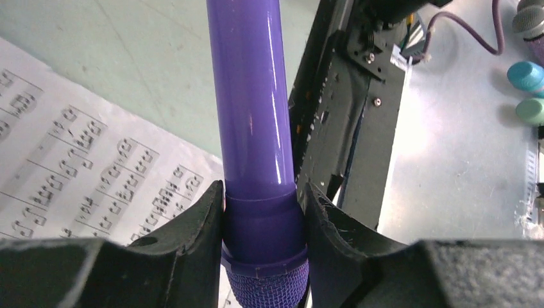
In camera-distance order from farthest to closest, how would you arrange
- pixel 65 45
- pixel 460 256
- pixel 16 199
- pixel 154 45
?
1. pixel 154 45
2. pixel 65 45
3. pixel 16 199
4. pixel 460 256

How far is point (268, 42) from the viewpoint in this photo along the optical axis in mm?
120

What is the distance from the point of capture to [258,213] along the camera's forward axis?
4.54 inches

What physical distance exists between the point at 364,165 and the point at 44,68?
0.302 metres

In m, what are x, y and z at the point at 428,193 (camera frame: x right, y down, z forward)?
(0.207, 0.051, 0.367)

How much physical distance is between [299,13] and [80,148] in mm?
254

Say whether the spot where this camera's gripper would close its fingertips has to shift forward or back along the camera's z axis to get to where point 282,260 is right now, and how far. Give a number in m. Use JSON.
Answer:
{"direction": "back", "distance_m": 0.033}

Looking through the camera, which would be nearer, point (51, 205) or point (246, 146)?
point (246, 146)

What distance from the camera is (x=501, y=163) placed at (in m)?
0.465

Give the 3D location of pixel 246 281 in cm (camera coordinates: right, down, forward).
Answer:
(-1.2, 5.3, 11.6)

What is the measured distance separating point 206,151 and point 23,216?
0.421 feet

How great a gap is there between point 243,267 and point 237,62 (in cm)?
8.6

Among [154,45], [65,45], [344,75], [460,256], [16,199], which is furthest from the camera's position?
[344,75]

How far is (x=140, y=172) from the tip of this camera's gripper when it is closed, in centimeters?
12.0

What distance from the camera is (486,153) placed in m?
0.449

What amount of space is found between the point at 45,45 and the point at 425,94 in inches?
16.90

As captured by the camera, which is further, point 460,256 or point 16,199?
point 16,199

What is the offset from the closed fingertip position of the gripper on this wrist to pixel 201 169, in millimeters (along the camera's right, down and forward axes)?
(-59, -5, 85)

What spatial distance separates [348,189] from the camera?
0.302 m

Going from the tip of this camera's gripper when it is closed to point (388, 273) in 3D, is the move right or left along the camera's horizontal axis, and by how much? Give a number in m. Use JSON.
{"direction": "right", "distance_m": 0.021}

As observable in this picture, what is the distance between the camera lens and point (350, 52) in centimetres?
32.2

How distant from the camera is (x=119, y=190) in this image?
0.672ft

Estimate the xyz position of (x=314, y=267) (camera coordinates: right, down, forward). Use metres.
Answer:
(0.016, 0.044, 0.108)

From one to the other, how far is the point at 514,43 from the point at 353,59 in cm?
45.1

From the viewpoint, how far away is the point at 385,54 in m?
0.351

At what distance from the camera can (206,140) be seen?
0.790ft

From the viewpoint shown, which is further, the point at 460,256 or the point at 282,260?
the point at 282,260
